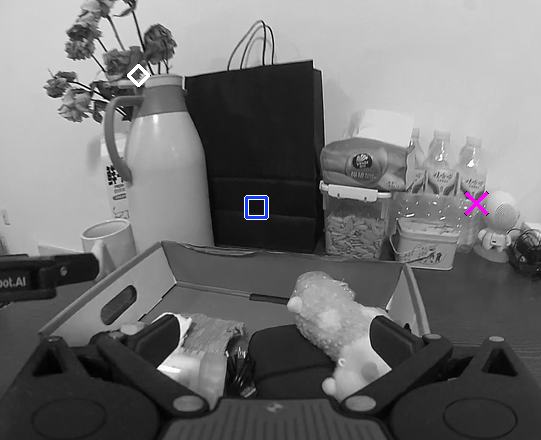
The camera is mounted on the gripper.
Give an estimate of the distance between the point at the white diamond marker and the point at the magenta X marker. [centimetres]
around 64.9 cm
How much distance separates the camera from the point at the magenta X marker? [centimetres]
around 44.1 cm
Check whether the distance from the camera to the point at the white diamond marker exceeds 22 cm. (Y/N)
Y
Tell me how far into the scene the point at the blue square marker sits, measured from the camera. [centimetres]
around 51.9 cm
